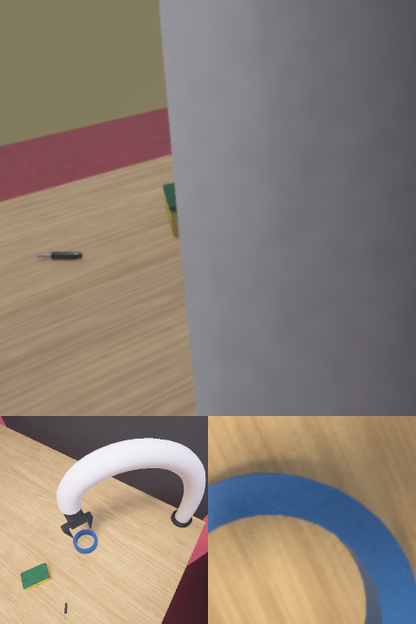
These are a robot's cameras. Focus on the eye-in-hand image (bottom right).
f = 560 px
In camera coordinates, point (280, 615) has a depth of 21 centimeters.
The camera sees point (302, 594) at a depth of 21 centimeters.
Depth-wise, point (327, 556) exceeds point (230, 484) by 3 centimeters.
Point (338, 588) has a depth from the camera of 21 centimeters.
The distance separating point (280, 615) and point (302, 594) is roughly 1 centimeter.
